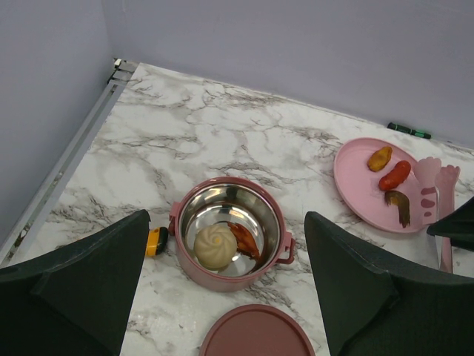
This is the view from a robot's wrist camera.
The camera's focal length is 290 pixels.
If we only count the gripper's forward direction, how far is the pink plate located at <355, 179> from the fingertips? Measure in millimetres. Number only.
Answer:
267
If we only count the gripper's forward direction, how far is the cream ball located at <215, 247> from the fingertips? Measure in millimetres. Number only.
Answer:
98
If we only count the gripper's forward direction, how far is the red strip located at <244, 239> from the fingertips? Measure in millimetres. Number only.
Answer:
123
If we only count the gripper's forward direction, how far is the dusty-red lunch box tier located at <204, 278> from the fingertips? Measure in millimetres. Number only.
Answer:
59
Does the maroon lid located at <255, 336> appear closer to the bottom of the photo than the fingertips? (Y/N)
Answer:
Y.
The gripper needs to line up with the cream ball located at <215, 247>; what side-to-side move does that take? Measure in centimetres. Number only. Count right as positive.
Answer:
-2.4
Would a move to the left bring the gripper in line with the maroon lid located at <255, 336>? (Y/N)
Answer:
N.
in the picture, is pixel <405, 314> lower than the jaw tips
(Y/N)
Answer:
Y.
